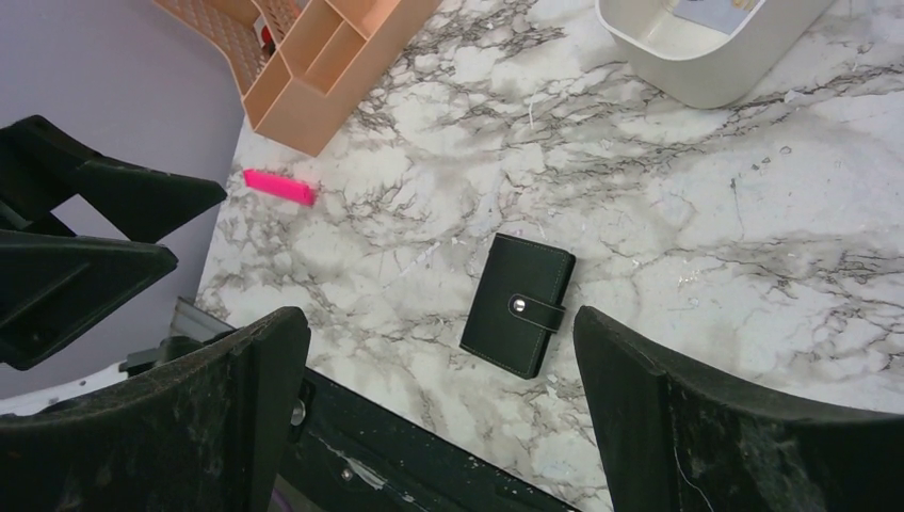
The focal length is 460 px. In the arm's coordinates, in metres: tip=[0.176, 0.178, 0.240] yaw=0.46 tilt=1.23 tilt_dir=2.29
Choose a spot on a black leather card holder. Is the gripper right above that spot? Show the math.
Black leather card holder: pixel (516, 314)
Going straight down, the gripper lands at: (638, 354)
Offset right in the image ≈ -0.086 m
Offset up in the image ≈ 0.035 m
Image right, in the arm's axes = (cos(yaw), sin(yaw)) = (cos(0.46), sin(0.46)) = (0.896, 0.444)
Image up, in the arm's axes = (-sin(yaw), cos(yaw)) = (-0.444, 0.896)
Move = offset right × image right + offset up × image up = -0.086 × (0.896, 0.444) + 0.035 × (-0.444, 0.896) = (-0.093, -0.007) m
Goal = tip + move = (0.176, 0.178) + (-0.093, -0.007) = (0.083, 0.171) m
Distance to move = √((-0.093)² + (-0.007)²) = 0.093 m
Lined up (within 0.02 m)? 0.093 ≥ 0.02, so no
